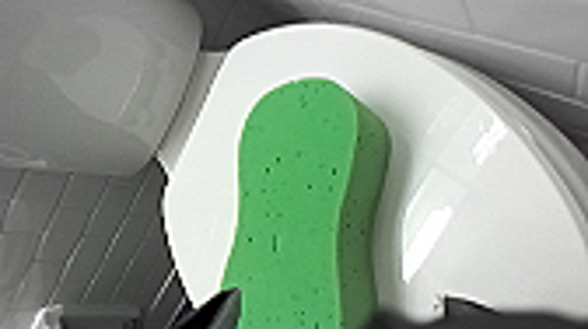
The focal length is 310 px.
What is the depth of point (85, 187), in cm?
70.7
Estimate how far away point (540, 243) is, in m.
0.18
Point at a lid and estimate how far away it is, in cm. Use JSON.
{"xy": [456, 176], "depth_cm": 21.9}
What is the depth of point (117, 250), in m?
0.85
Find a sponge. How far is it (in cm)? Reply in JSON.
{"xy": [302, 211], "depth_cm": 22.3}
